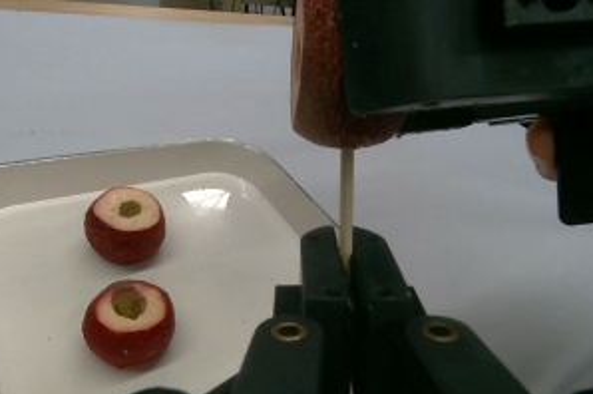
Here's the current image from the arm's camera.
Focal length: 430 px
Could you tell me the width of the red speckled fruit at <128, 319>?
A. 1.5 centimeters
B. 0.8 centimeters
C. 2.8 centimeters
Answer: C. 2.8 centimeters
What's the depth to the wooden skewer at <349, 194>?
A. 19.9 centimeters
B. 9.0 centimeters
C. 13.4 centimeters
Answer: B. 9.0 centimeters
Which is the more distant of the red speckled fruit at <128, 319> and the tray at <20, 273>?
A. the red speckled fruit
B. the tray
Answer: B. the tray
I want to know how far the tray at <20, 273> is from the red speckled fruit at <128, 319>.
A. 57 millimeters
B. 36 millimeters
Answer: A. 57 millimeters
